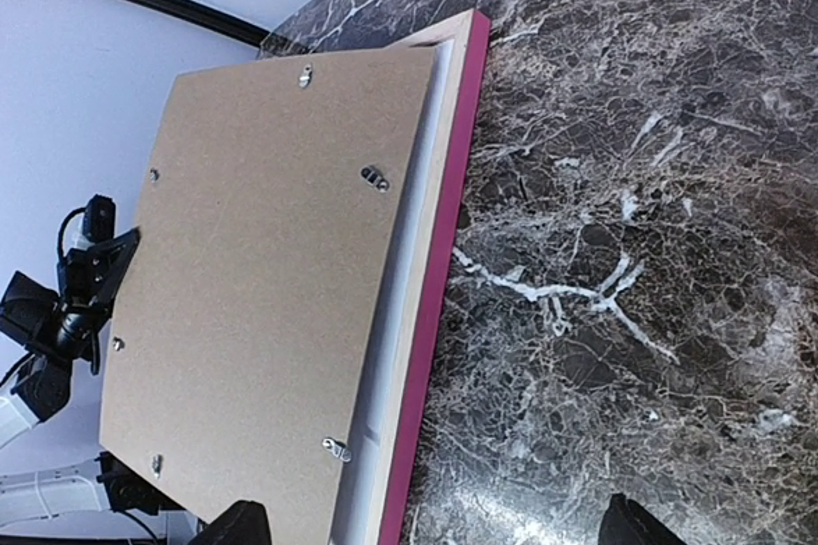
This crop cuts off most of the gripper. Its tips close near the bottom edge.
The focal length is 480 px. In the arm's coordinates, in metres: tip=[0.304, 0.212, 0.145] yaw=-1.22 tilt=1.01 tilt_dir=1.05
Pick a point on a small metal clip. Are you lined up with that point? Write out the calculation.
Small metal clip: pixel (339, 450)
Going straight down, the gripper lands at: (655, 460)
Gap right in the image ≈ -0.190 m
Gap up in the image ≈ -0.001 m
Image right, in the arm's axes = (cos(yaw), sin(yaw)) = (cos(-1.22), sin(-1.22)) = (0.344, -0.939)
Image up, in the arm's axes = (-sin(yaw), cos(yaw)) = (0.939, 0.344)
Move = gap right × image right + gap up × image up = -0.190 × (0.344, -0.939) + (-0.001) × (0.939, 0.344) = (-0.066, 0.178) m
New position = tip + move = (0.304, 0.212) + (-0.066, 0.178) = (0.238, 0.390) m
Distance to move = √((-0.066)² + 0.178²) = 0.190 m
Lined up (within 0.02 m)? 0.190 ≥ 0.02, so no
